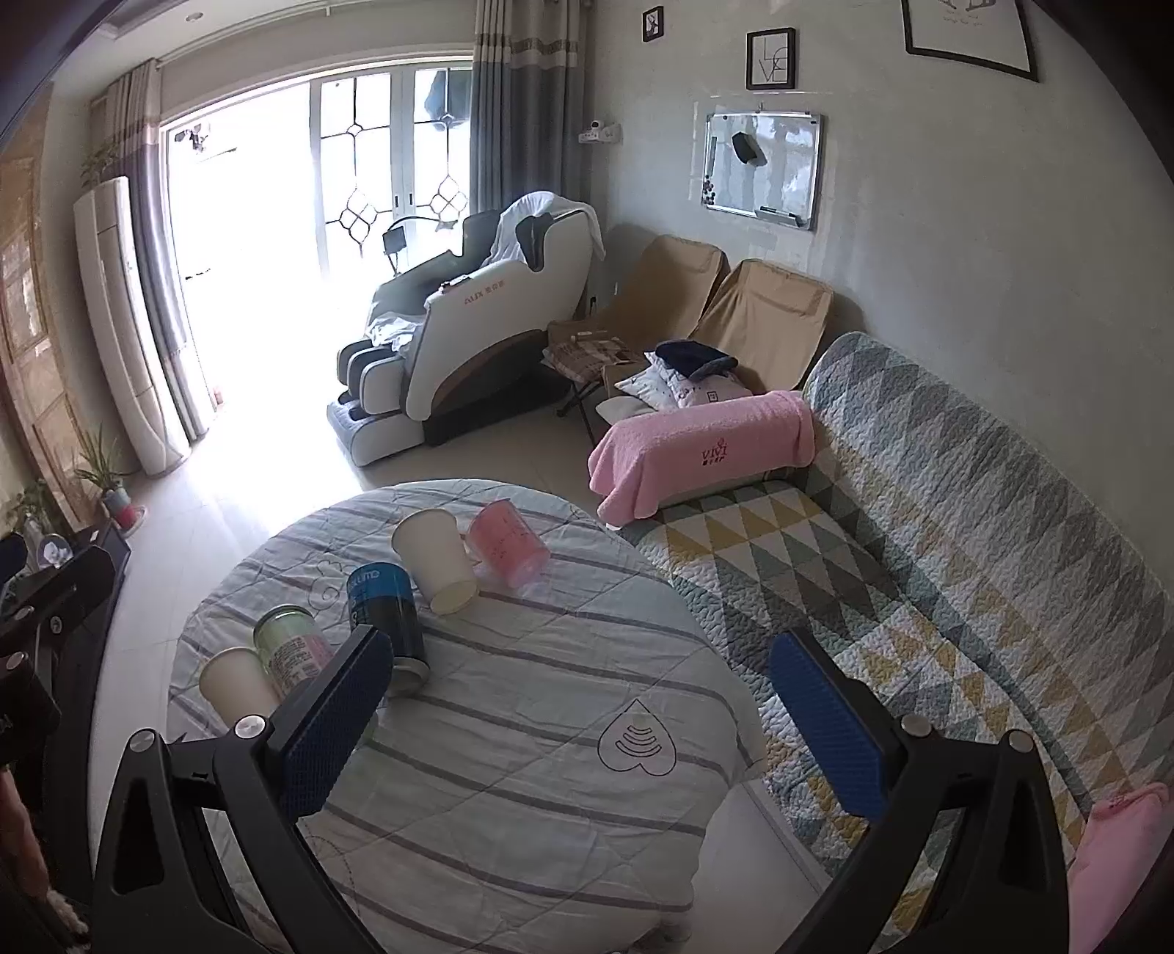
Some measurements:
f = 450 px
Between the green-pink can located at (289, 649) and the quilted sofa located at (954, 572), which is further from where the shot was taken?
It would be the quilted sofa.

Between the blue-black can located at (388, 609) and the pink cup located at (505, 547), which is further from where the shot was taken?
It would be the pink cup.

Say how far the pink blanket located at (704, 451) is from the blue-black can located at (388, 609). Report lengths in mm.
It's about 843 millimeters.

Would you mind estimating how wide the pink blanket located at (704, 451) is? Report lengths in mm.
It measures about 217 millimeters.

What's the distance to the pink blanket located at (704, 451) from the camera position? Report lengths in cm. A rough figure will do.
I'd estimate 103 centimeters.

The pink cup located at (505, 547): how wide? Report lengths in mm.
Maybe 85 millimeters.

